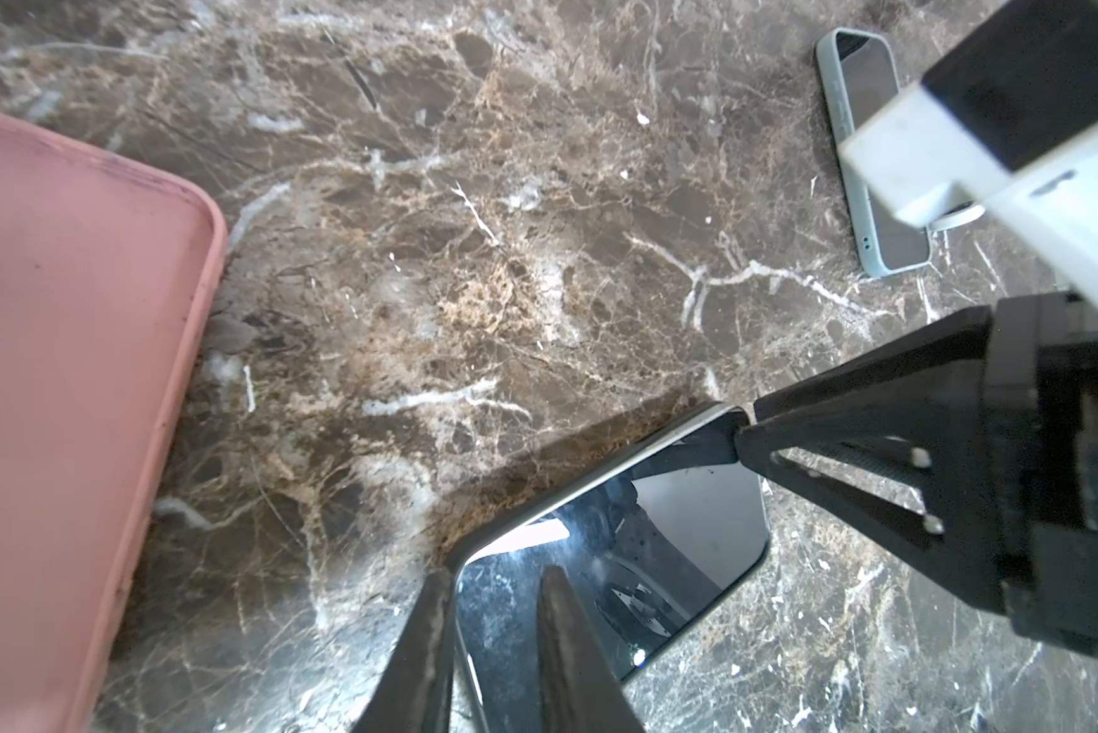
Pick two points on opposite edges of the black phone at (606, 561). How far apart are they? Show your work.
Physical size ≈ 7.3 cm
Endpoints: (565, 487), (656, 653)
Apparent size = √((656 − 565)² + (653 − 487)²) = 189 px
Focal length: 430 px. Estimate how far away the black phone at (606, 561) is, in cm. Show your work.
Depth = focal length × physical size / apparent size = 430 × 7.3 / 189 = 16.6 cm
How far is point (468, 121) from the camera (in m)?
0.162
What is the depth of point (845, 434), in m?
0.142
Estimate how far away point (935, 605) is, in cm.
26.9
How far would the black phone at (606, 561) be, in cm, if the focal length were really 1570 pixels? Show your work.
Depth = focal length × physical size / apparent size = 1570 × 7.3 / 189 = 60.6 cm
